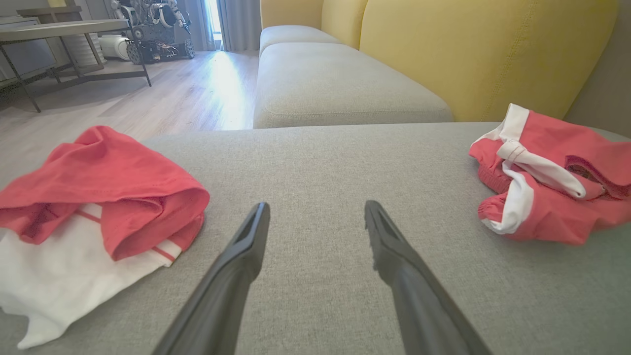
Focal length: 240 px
The point at column 114, row 25 — depth, in cm? Answer in JSON.
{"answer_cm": 155.3}

need distance the point at column 352, row 53 to the point at column 454, row 248
(Unit: cm) Answer in JSON.
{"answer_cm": 119.1}

Along the viewing direction, how far away is the point at column 352, row 53, in cm? Answer in JSON.
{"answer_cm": 117.1}

For the log: distance between the point at column 403, row 79 and the point at column 103, row 14, in cm? Answer in JSON.
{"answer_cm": 382.8}

what depth is the point at column 454, row 248 at
(Unit: cm) Answer in JSON.
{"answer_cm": 22.3}

How far from the camera would you say the point at column 403, row 79 is, in cm? Answer in JSON.
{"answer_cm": 81.8}

Which is closer: the point at column 385, row 300, the point at column 103, row 14? Answer in JSON.
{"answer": "point at column 385, row 300"}

Distance between the point at column 114, row 25 and the point at column 385, row 300 please
(Unit: cm) Answer in JSON.
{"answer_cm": 231.1}

